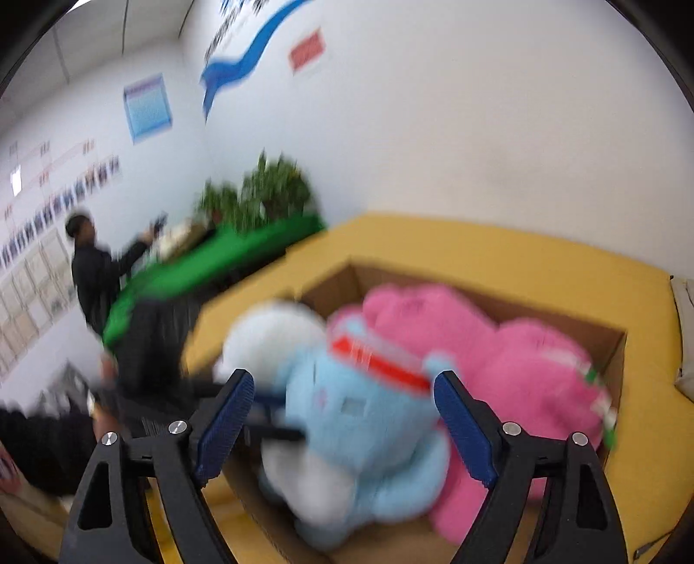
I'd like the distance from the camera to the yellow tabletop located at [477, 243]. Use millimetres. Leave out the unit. 593
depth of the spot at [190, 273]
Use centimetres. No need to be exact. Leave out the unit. 107
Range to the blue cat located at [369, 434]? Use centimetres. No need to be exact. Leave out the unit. 15
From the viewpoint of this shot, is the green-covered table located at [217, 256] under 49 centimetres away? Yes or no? No
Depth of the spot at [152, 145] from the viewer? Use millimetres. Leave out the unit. 1565
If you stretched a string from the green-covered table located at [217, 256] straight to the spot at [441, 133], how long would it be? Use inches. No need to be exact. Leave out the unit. 41
